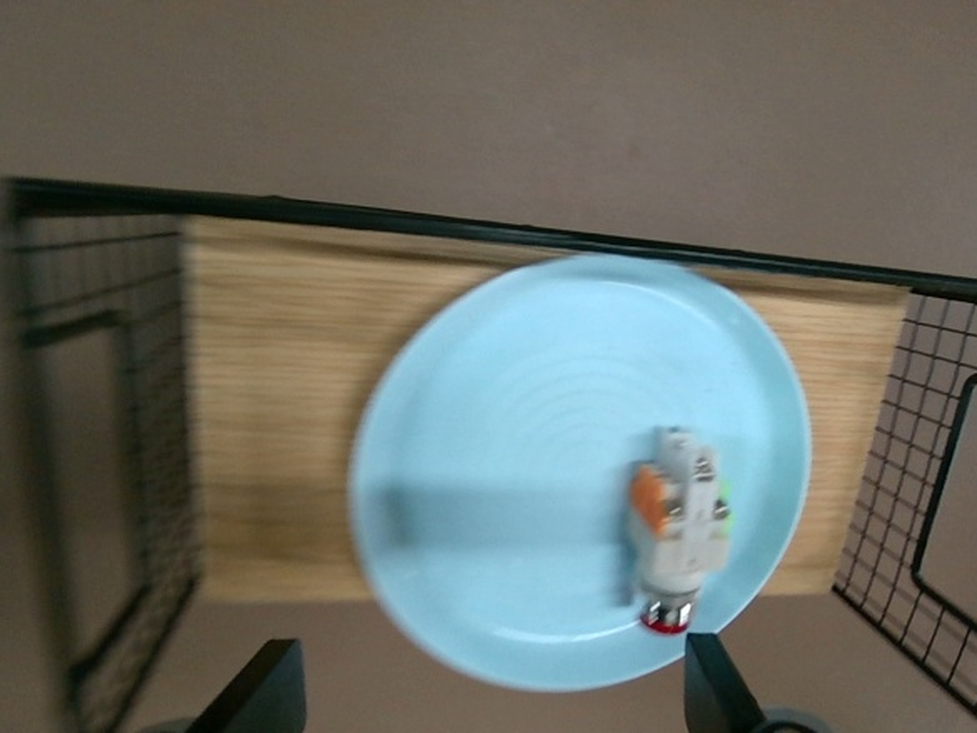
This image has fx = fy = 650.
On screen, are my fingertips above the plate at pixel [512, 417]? nope
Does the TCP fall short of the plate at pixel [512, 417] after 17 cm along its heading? nope
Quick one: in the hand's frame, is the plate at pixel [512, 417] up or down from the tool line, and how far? 4.9 cm up
